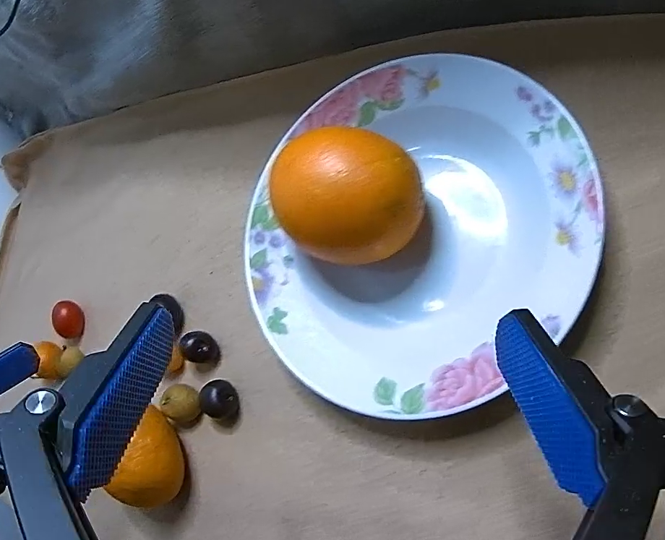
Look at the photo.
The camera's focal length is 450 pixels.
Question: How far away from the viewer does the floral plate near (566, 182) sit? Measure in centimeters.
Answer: 17.4 cm

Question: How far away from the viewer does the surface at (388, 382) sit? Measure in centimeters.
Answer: 19.8 cm

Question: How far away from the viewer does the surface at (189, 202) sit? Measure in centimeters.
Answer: 31.2 cm

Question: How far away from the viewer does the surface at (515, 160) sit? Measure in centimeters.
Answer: 19.7 cm

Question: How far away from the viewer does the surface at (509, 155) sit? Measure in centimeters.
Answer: 19.9 cm

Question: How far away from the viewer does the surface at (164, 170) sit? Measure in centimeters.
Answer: 33.3 cm

